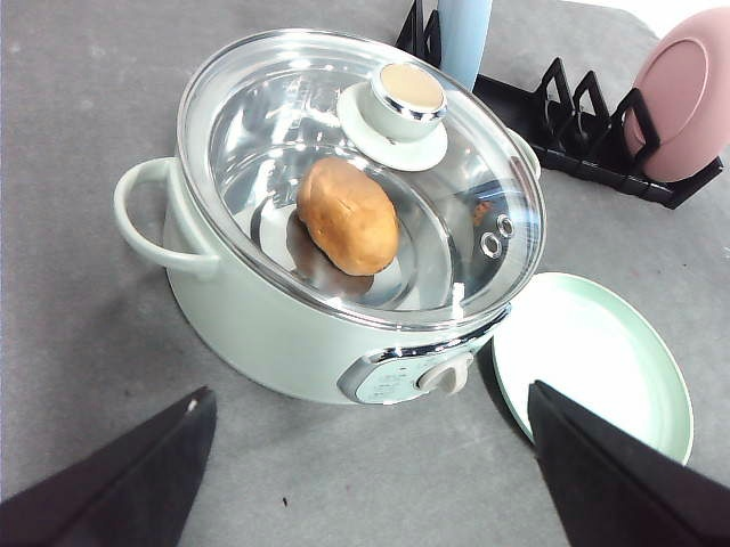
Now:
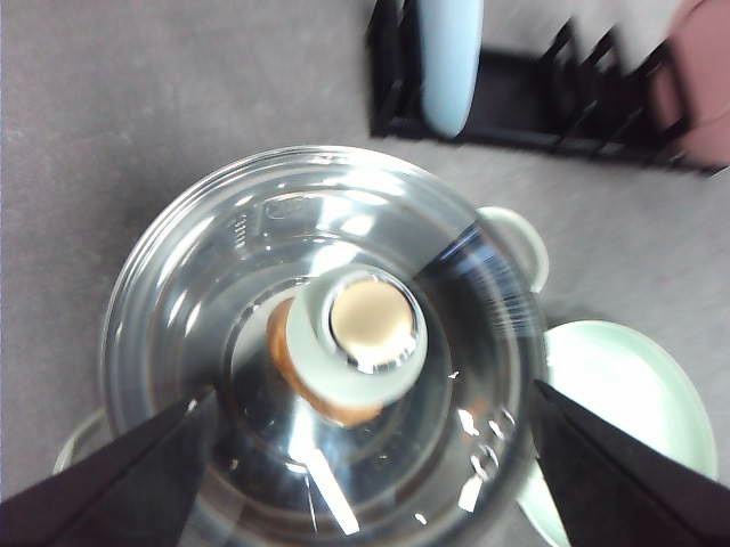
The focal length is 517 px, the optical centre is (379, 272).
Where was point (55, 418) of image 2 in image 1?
[87, 248]
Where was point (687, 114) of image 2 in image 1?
[649, 141]
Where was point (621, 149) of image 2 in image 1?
[596, 167]
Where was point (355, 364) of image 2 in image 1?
[397, 107]
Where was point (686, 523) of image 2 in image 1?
on the gripper
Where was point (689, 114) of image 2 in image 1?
[650, 141]
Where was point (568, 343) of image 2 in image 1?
[554, 295]
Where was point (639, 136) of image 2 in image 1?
[612, 162]
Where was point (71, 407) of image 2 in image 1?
[103, 242]
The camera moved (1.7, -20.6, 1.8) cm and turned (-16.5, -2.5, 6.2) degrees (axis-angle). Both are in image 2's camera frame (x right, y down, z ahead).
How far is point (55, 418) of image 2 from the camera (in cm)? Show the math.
Same point in image 1: (87, 248)
Lens distortion: small
Without the rotation = (87, 248) rotated by (16.5, 2.5, -6.2) degrees = (94, 127)
Shift in y = 127 - 418 = -291 px
Pixels from centre = 127 - 272 = -145 px
Depth = (focal length * move down - pixels from centre * move ahead) / shift = (517 * (-20.6) - (-145) * 1.8) / (-291) = (-10650.2 - (-261)) / (-291) = -10389.2 / (-291) = 35.7 cm
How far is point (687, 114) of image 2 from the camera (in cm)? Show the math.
Same point in image 1: (649, 141)
Lens distortion: small
Without the rotation = (649, 141) rotated by (16.5, 2.5, -6.2) degrees = (692, -78)
Shift in y = -78 - 114 = -192 px
Pixels from centre = -78 - 272 = -350 px
Depth = (focal length * move down - pixels from centre * move ahead) / shift = (517 * (-20.6) - (-350) * 1.8) / (-192) = (-10650.2 - (-630)) / (-192) = -10020.2 / (-192) = 52.2 cm
